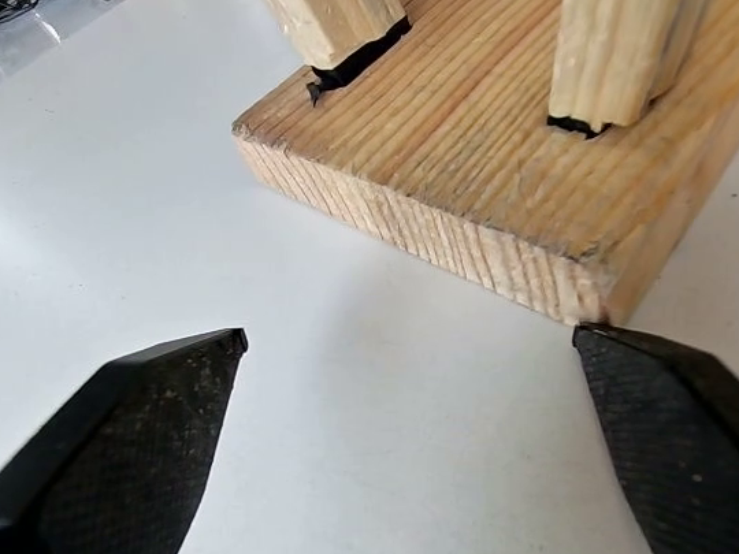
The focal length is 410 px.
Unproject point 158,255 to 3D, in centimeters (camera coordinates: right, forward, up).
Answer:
(-8.6, 17.7, 0.8)

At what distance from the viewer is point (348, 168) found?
13.2 cm

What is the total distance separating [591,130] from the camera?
0.344 ft

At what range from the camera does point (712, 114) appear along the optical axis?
3.78 inches

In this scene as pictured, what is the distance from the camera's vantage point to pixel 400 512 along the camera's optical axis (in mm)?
89

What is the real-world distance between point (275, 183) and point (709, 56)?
14.6 cm

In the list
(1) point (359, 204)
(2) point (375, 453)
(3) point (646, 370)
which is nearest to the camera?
(3) point (646, 370)

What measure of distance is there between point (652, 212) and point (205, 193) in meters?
0.17

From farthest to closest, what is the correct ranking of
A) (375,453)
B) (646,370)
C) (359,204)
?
(359,204), (375,453), (646,370)

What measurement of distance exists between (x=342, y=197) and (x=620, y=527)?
11.7 cm

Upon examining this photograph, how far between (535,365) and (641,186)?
0.05 meters

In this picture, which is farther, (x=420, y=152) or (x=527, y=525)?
(x=420, y=152)

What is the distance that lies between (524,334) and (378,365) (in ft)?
0.13

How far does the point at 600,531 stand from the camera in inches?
2.93

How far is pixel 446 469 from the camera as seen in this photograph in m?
0.09

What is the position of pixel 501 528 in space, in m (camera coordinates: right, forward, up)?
(0.027, 0.081, -0.052)

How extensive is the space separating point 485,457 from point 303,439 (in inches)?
1.85

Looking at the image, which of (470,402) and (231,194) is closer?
(470,402)

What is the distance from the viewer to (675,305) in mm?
95

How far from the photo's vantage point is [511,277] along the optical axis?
0.11 metres

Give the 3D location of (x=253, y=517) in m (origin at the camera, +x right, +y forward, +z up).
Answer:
(-0.028, 0.098, -0.058)

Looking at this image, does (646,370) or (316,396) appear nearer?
(646,370)

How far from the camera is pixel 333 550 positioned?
0.09 m
